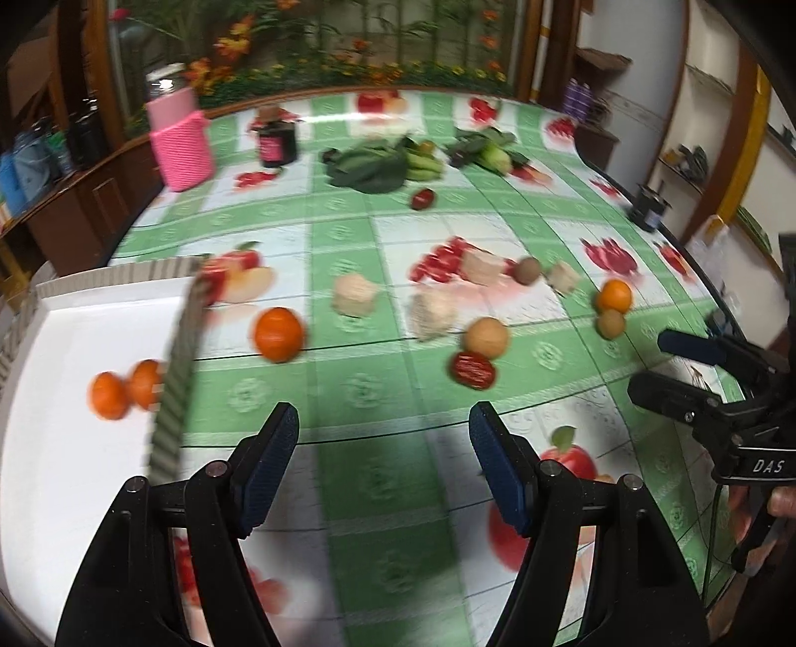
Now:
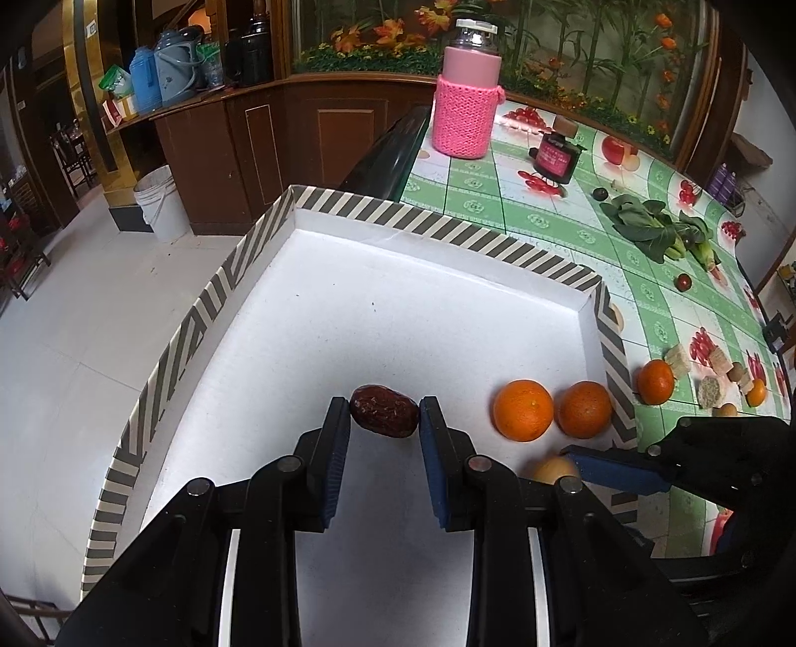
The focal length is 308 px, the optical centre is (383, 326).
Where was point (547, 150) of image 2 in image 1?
[262, 142]
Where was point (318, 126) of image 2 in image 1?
hidden
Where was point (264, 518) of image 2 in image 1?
on the gripper
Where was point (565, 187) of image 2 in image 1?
[287, 167]
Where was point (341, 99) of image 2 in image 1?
hidden
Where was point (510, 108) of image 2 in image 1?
[254, 114]
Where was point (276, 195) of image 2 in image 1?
hidden
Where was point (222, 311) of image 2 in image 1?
[10, 376]
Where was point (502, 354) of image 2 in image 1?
[122, 357]
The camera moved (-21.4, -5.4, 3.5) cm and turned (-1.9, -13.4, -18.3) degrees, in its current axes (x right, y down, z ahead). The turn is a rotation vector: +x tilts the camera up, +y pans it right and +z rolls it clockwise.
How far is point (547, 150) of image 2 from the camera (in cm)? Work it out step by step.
Same point in image 1: (262, 142)
Lens distortion: too large to triangulate
Depth ≈ 31.1 cm
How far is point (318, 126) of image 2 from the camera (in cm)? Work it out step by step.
Same point in image 1: hidden, so can't triangulate
Depth ≈ 105.1 cm
